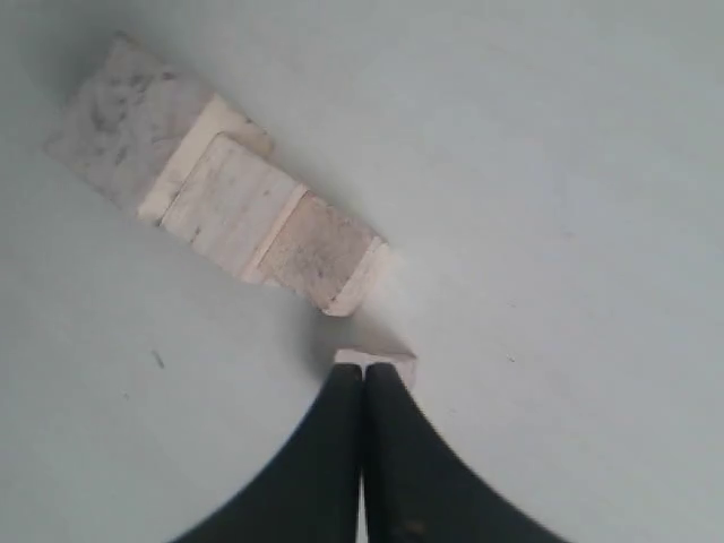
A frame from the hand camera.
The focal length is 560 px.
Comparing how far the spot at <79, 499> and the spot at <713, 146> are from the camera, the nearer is the spot at <713, 146>.
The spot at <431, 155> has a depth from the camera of 340 mm.
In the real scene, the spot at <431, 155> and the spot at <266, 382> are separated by 174 mm, point to point.
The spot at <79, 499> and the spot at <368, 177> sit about 286 mm from each other.
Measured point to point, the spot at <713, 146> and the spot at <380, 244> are 185 mm apart.
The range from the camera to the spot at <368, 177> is 348 mm.
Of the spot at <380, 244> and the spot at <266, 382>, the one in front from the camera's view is the spot at <380, 244>.
